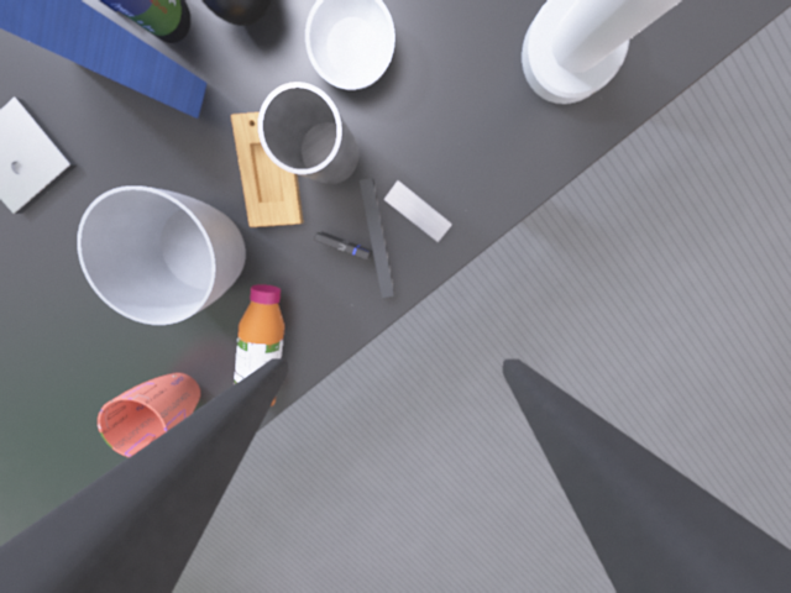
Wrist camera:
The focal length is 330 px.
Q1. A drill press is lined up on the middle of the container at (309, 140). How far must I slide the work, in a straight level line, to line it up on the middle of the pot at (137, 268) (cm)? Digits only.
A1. 18.1

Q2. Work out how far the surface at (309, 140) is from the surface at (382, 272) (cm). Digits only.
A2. 15.4

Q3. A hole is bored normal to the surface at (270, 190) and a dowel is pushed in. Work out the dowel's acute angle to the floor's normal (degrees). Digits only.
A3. 0

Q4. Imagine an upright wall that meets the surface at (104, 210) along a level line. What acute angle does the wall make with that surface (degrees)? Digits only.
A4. 3

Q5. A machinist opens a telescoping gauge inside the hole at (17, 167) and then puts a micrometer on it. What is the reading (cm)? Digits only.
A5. 1.4

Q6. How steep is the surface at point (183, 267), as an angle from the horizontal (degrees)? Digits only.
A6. 0

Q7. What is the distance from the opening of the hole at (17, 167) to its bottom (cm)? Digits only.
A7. 0.4

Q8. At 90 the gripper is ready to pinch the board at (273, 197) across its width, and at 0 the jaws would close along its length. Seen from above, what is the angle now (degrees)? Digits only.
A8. 86

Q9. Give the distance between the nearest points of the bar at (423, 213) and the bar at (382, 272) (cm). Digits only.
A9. 0.8

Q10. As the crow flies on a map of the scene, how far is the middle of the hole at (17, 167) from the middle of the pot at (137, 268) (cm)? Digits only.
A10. 20.5

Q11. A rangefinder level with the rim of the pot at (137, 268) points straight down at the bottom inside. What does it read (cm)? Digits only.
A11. 8.1

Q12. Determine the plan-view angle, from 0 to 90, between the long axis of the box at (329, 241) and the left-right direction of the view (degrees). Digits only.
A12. 20

